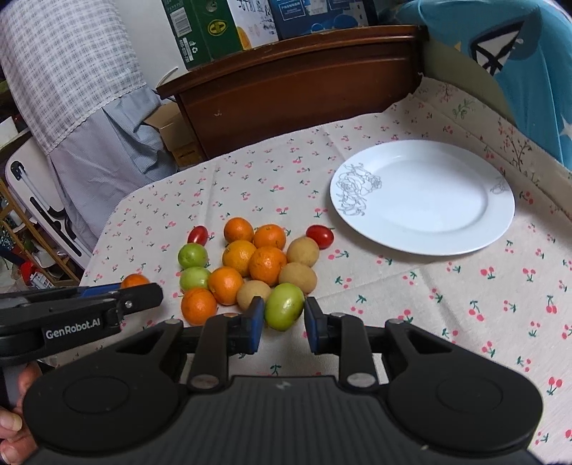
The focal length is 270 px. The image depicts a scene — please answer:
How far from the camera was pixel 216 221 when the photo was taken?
1.024ft

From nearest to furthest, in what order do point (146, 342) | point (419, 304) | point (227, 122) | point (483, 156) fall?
point (146, 342) → point (419, 304) → point (483, 156) → point (227, 122)

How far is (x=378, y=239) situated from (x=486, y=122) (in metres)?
0.216

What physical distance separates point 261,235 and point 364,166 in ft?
0.510

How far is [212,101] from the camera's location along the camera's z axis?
0.429 m

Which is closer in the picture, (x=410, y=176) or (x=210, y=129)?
(x=410, y=176)

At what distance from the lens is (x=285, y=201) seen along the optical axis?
1.003ft

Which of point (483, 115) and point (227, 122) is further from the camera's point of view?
point (227, 122)

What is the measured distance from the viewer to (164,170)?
67.2cm

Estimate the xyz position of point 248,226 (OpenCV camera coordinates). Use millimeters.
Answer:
(-32, -14, 257)

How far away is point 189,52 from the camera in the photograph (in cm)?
35.6

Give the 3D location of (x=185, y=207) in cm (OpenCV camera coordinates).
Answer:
(-13.7, -4.7, 36.0)

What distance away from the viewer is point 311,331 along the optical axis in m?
0.109

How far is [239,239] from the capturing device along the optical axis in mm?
253

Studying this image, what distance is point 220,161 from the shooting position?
429mm

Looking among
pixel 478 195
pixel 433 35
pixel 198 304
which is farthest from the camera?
pixel 433 35

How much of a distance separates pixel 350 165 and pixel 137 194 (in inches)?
14.86

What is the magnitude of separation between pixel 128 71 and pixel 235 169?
19.85 inches

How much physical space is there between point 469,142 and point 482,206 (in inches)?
4.55

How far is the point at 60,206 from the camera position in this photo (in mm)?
636

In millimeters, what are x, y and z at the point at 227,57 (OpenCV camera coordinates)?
(-89, -300, 356)

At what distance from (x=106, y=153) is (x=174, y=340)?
26.19 inches

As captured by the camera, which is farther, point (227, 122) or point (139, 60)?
point (139, 60)
